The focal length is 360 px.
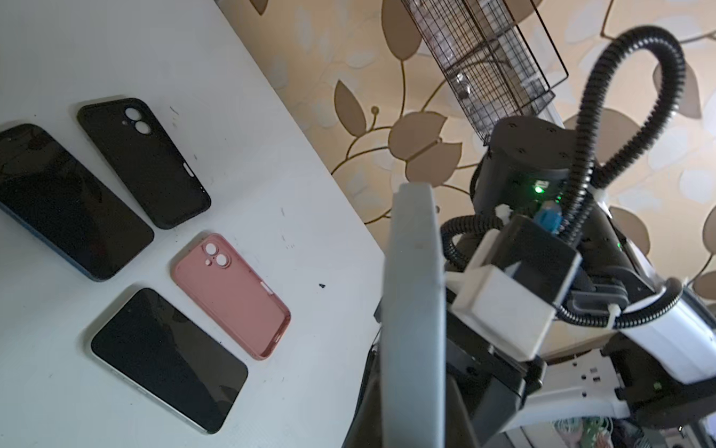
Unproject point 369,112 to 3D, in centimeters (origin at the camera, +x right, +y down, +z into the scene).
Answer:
(2.8, -21.3, 72.1)

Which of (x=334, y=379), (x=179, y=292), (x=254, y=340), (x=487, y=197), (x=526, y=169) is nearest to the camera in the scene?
(x=526, y=169)

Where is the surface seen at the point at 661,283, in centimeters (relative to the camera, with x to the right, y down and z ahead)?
(28.1, 5.3, 29.5)

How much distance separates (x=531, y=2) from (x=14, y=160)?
0.65 m

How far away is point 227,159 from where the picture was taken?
1.817ft

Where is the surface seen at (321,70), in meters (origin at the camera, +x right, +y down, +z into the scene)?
(-0.068, -0.292, 0.724)

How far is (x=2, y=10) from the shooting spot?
0.42 metres

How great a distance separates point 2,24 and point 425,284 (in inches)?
21.57

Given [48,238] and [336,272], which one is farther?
[336,272]

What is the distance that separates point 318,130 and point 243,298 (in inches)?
16.12

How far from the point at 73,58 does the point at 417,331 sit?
545 mm

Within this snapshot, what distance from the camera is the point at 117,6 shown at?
1.706 ft

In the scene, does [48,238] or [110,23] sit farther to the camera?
[110,23]

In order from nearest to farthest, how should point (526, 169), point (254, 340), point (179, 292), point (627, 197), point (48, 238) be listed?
point (526, 169)
point (48, 238)
point (179, 292)
point (254, 340)
point (627, 197)

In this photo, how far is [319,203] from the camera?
0.67 meters

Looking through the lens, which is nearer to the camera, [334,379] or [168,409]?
[168,409]

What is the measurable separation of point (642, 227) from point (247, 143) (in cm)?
70.9

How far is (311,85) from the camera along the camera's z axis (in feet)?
2.45

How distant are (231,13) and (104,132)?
1.429 feet

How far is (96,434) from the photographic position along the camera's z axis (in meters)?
0.34

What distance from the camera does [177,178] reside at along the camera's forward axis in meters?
0.48

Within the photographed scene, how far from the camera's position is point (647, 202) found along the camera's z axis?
1.865 ft

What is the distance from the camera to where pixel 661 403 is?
13.54 inches
